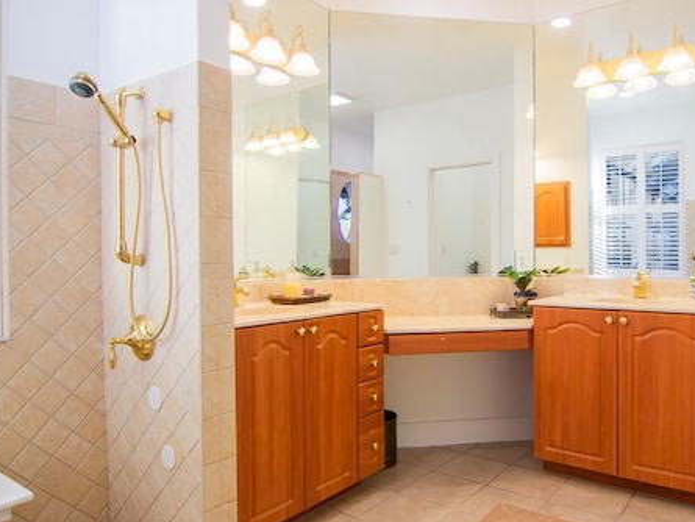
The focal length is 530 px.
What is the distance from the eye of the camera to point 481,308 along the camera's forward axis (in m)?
3.29

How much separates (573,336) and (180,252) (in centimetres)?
194

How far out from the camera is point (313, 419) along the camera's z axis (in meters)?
2.27

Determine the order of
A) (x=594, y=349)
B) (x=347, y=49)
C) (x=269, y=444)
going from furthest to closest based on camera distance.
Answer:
(x=347, y=49), (x=594, y=349), (x=269, y=444)

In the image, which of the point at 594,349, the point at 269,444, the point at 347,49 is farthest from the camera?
the point at 347,49

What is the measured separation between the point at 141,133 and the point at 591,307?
2.17 m

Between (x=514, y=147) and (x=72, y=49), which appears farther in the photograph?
(x=514, y=147)

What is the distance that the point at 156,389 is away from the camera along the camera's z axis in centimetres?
197

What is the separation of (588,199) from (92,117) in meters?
2.68

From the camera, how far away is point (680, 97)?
286cm

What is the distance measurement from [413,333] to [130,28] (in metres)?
1.81

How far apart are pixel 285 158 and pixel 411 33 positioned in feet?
3.77

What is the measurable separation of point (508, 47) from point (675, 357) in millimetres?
2132

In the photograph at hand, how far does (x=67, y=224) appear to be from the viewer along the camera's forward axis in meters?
2.12

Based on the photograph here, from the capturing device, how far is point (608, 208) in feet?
10.1

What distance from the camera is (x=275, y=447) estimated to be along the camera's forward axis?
2100 millimetres

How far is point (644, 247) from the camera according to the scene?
295 centimetres

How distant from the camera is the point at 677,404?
231cm

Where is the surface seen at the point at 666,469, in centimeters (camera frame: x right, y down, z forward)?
(149, 98, 235)

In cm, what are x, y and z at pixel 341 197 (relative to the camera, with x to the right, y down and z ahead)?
(-3, -38, 321)

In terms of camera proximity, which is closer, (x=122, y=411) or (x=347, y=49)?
(x=122, y=411)

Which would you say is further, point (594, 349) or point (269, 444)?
point (594, 349)

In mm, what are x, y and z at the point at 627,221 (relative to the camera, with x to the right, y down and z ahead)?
(1663, -237, 3022)
